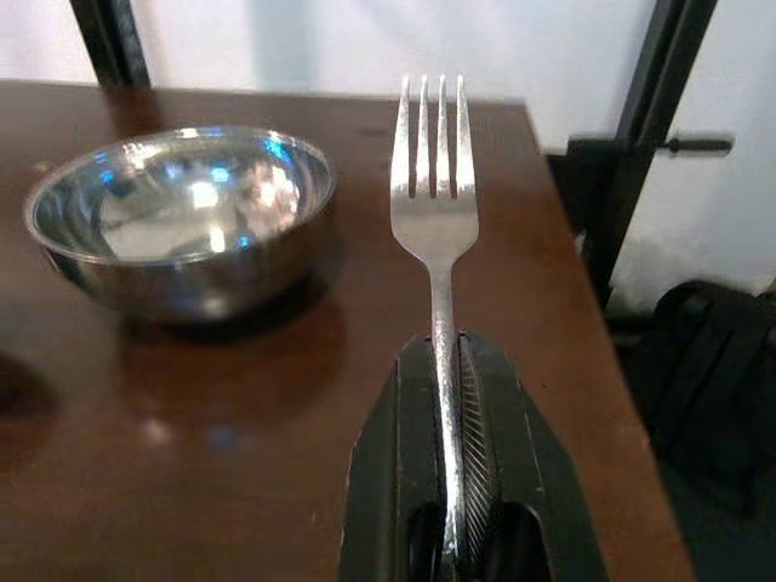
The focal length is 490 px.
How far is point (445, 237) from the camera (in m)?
0.13
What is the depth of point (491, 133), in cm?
54.0
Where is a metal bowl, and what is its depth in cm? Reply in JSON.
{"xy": [182, 224], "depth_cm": 31.0}
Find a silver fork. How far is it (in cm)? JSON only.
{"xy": [438, 229], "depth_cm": 13.0}
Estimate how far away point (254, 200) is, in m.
0.32
